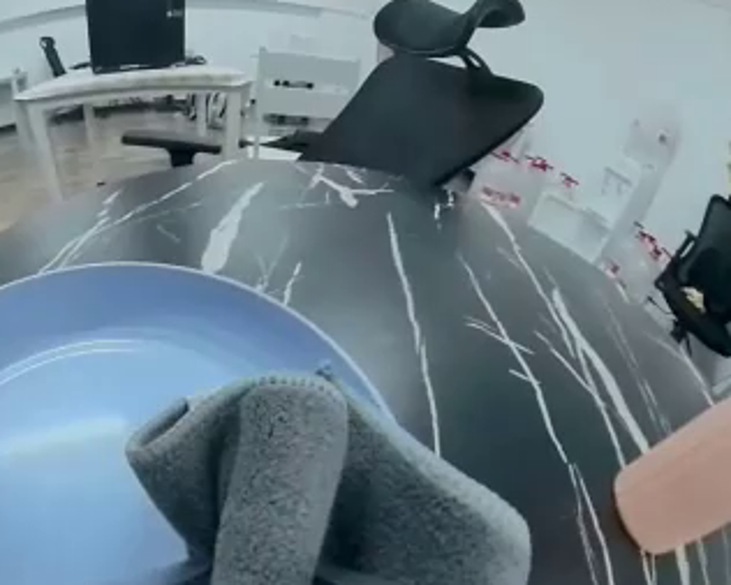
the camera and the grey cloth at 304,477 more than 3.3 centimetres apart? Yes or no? Yes
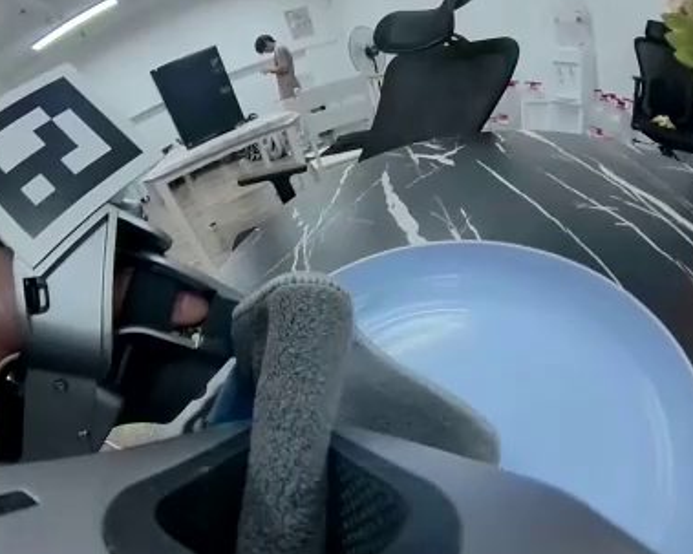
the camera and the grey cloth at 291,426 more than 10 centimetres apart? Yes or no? No
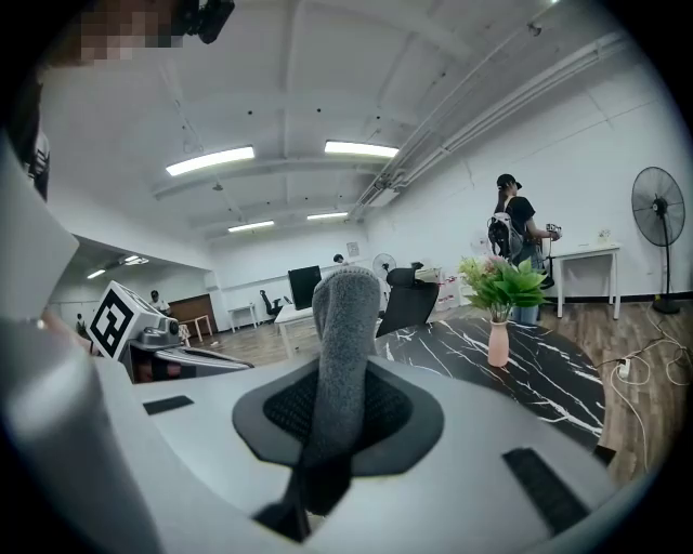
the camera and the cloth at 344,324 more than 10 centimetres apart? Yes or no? No
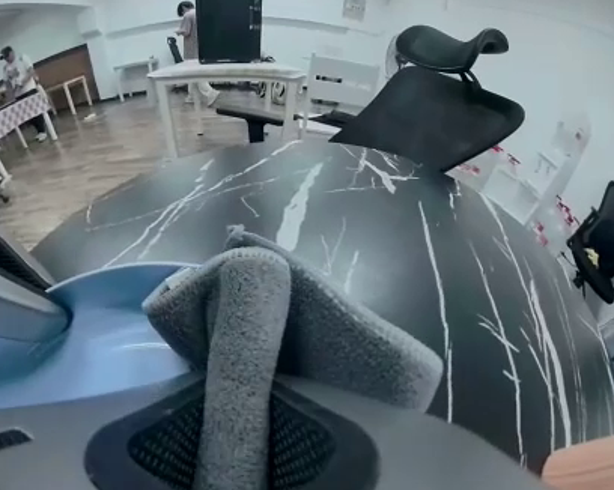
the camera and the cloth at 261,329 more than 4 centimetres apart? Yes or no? Yes
